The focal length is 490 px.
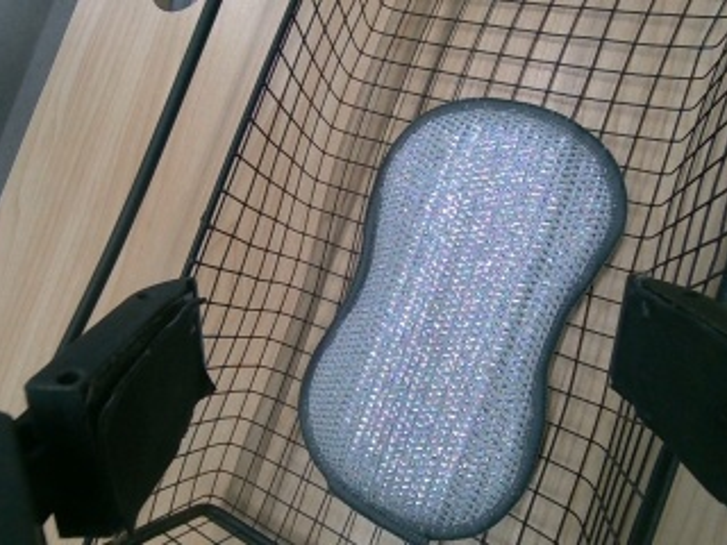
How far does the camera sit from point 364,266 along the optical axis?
0.21 m

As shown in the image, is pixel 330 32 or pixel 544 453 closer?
pixel 544 453

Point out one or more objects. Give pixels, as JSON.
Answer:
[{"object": "black wire basket", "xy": [226, 171]}]

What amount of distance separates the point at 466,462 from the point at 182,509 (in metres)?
0.15

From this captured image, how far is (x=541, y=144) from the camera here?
0.19m

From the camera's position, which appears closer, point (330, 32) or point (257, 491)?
point (257, 491)

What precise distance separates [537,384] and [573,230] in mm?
59

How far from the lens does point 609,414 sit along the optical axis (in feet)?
0.61

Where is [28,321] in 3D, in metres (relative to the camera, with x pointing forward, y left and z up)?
(0.301, 0.209, -0.030)

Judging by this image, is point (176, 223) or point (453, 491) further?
point (176, 223)

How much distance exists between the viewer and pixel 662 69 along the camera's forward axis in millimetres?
200

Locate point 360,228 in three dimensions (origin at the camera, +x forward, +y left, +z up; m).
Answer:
(0.235, 0.002, 0.021)

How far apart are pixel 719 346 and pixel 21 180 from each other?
38.1 centimetres

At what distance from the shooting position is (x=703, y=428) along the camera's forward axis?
76mm

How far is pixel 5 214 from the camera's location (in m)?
0.32

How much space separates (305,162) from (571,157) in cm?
12.5

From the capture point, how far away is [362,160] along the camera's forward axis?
9.45 inches

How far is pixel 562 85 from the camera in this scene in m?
0.21
